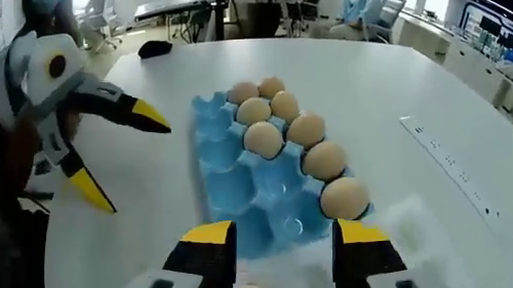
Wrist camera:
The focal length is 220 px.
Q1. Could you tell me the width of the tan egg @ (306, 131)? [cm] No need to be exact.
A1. 4 centimetres or so.

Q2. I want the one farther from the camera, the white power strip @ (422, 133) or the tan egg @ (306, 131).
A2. The white power strip is the more distant one.

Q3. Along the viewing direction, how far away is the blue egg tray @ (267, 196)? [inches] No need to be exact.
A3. Close to 7 inches.

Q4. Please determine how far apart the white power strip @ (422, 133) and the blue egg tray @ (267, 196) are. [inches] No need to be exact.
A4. Estimated: 12 inches.

